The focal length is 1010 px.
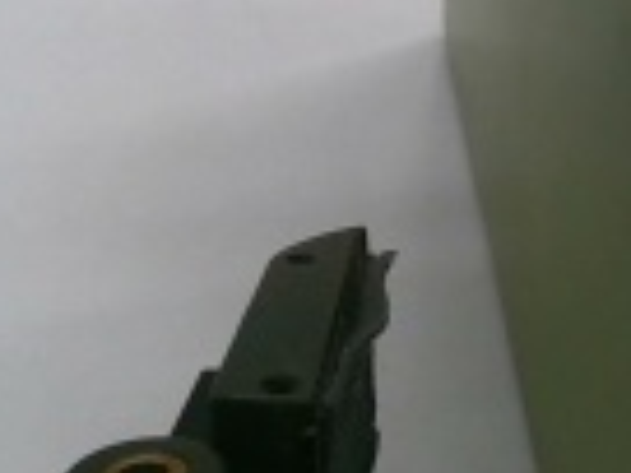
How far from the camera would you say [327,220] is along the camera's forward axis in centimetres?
20.1

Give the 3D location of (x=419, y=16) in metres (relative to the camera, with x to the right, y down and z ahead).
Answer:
(0.025, -0.050, 0.234)

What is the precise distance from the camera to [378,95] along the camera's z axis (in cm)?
22.0

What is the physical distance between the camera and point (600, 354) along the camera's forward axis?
0.366 feet

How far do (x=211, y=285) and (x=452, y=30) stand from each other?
7.4 cm

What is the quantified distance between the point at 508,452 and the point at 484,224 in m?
0.048

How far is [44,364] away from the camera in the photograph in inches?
7.38

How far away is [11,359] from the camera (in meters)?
0.189

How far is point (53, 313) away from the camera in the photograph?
19.4 centimetres

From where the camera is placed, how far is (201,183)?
21.0 cm

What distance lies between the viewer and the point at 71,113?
225 mm

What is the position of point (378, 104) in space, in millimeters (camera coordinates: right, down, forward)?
(14, -28, 218)

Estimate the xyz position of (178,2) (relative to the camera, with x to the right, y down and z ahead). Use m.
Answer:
(-0.031, -0.054, 0.243)

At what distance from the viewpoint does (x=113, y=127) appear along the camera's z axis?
22.1 cm

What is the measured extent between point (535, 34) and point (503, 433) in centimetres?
7.2
